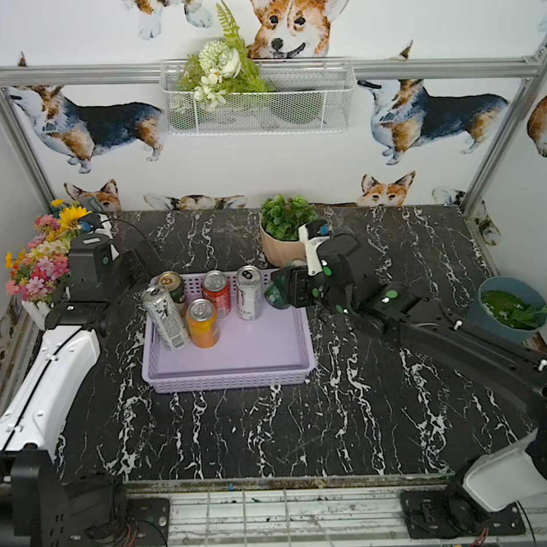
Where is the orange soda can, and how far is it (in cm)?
(202, 320), 89.5 cm
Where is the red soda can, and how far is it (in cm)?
(215, 288), 94.3 cm
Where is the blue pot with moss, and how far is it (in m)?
(535, 303), 0.915 m
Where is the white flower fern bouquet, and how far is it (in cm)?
(223, 67), 78.9 cm
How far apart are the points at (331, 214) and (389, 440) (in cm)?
61.0
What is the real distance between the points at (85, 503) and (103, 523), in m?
0.098
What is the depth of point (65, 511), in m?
0.456
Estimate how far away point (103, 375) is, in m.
0.931
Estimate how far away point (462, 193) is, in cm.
125.7
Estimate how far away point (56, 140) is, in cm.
108.8
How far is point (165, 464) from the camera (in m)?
0.819
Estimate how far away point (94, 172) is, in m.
1.172
